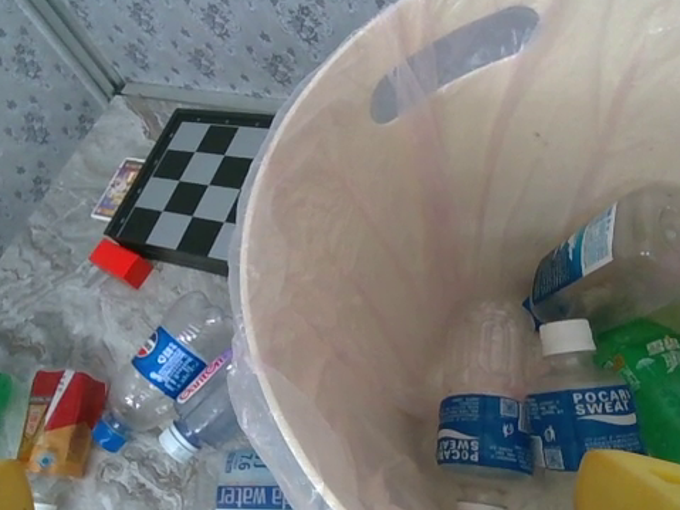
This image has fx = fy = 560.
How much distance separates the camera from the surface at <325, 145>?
about 0.241m

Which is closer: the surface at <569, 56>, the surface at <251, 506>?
the surface at <569, 56>

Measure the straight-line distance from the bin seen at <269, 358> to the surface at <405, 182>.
about 0.161m

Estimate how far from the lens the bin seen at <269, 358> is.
about 0.171m

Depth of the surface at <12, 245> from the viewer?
about 0.673m

